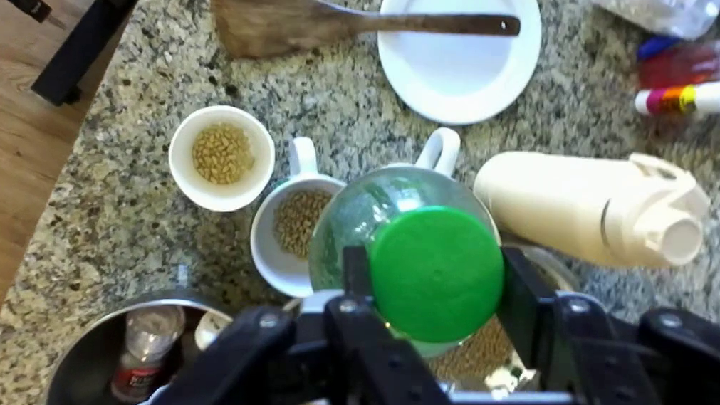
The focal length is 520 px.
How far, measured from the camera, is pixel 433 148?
21.31 inches

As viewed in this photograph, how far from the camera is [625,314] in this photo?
27.74 inches

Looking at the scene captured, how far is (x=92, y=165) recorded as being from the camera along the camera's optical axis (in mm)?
519

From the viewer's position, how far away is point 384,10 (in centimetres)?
56.0

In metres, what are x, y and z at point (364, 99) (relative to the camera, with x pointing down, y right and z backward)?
(-0.112, 0.004, -0.575)

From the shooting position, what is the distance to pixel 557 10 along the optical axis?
61.7cm

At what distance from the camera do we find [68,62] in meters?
1.213

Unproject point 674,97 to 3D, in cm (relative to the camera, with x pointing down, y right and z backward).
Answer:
(-11.4, 34.3, -59.5)

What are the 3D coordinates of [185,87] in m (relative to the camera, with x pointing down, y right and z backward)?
(-0.117, -0.178, -0.530)

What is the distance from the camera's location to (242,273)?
57.0 cm

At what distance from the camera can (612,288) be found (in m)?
0.693

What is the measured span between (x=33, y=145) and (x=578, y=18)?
1281mm

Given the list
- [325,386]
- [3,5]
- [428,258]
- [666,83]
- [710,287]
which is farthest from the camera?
[3,5]

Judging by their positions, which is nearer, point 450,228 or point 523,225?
point 450,228

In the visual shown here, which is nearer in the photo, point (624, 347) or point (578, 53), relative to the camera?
point (624, 347)

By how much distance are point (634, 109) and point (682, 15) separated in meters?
0.111

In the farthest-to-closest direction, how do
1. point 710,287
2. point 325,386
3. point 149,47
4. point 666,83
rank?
1. point 710,287
2. point 666,83
3. point 149,47
4. point 325,386

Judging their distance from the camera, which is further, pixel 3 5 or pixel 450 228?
pixel 3 5

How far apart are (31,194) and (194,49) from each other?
3.454ft

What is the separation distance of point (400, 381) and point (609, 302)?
692mm

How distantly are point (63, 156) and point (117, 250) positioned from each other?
0.956 m

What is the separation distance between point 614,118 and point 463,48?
0.712 feet

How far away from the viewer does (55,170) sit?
132.2 centimetres
